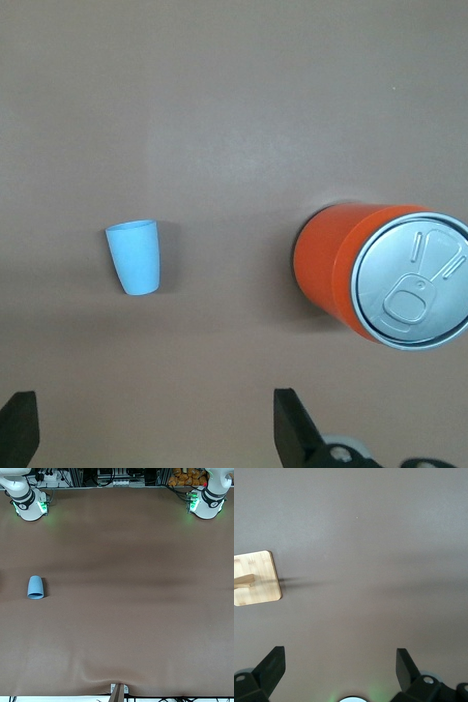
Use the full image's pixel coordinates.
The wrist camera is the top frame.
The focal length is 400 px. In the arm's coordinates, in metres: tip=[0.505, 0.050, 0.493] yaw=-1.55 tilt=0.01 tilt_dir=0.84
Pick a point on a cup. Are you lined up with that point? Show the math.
Cup: at (134, 259)
Spot straight below the gripper: (175, 253)
Error right in the image: about -0.060 m
Error up in the image: about -0.002 m
Image right, in the arm's axes = (cos(yaw), sin(yaw)) = (cos(-1.55), sin(-1.55)) = (0.021, -1.000)
Image up, in the arm's axes = (-sin(yaw), cos(yaw)) = (1.000, 0.021)
Move = error right * image right + error up * image up = -0.060 * (0.021, -1.000) + (-0.002) * (1.000, 0.021) = (-0.003, 0.060) m
Target = tip + move = (0.505, 0.050) + (-0.003, 0.060) = (0.502, 0.110) m
Length of the move = sqrt((-0.003)^2 + 0.060^2) = 0.060 m
Lined up (within 0.02 m)? 0.060 >= 0.02, so no
